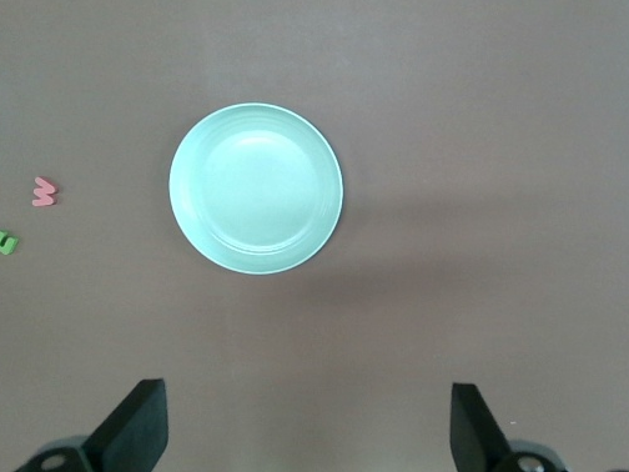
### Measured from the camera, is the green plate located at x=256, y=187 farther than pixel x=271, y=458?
no

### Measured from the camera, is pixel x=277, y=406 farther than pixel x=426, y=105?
yes

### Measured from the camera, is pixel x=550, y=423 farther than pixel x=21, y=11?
yes

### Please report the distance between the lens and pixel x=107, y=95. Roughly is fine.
566 mm

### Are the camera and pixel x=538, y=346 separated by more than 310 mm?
yes

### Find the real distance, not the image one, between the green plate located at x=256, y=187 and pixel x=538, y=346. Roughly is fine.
410 mm

